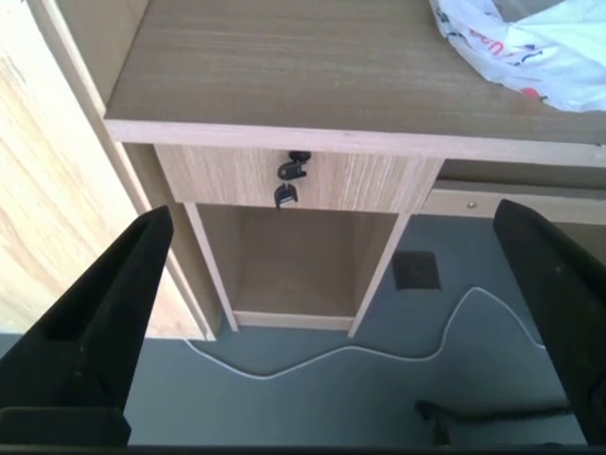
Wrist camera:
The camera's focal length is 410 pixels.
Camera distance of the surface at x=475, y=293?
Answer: approx. 1111 mm
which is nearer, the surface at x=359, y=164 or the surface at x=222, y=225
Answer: the surface at x=359, y=164
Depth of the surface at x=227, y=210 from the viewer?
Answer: approx. 773 mm
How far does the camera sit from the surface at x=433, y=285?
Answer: approx. 1087 mm
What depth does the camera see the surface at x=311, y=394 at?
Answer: approx. 949 mm
